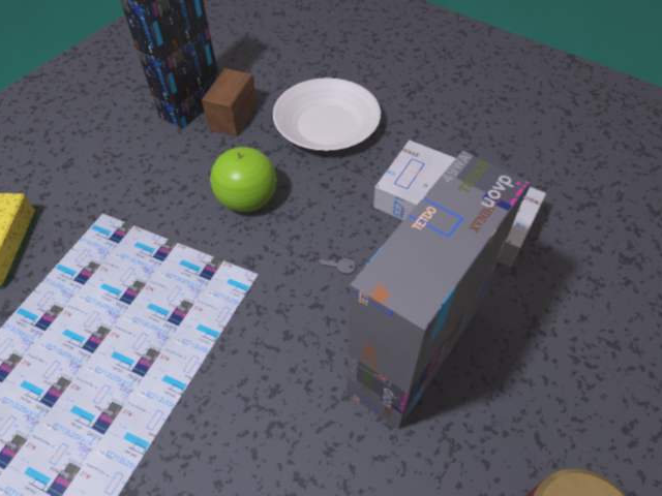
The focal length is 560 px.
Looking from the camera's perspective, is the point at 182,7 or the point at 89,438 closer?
the point at 89,438

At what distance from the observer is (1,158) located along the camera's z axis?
72.1 cm

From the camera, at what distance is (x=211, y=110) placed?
0.714 metres

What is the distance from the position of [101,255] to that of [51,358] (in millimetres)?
126

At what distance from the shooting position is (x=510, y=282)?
23.73 inches

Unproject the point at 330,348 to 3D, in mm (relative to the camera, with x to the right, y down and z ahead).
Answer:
(0, 101, 560)

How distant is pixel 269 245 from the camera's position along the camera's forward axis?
0.635 metres

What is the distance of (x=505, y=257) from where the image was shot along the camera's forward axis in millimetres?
607

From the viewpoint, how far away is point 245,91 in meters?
0.727

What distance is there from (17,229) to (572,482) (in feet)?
1.956

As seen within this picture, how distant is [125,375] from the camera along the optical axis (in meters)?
0.545

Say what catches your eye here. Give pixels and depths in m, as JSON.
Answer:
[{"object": "block", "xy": [230, 102], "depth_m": 0.699}, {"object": "box", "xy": [427, 284], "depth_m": 0.371}, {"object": "key", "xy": [340, 266], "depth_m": 0.614}]

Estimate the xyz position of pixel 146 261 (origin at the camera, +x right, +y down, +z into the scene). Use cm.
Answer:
(-20.5, 1.6, 62.4)

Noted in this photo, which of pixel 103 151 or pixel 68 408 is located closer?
pixel 68 408

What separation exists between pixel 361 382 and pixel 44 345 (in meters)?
0.325

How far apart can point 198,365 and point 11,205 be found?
0.945 ft

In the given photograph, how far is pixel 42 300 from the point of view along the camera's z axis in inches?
23.48

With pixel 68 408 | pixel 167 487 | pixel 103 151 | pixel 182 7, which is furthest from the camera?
pixel 103 151
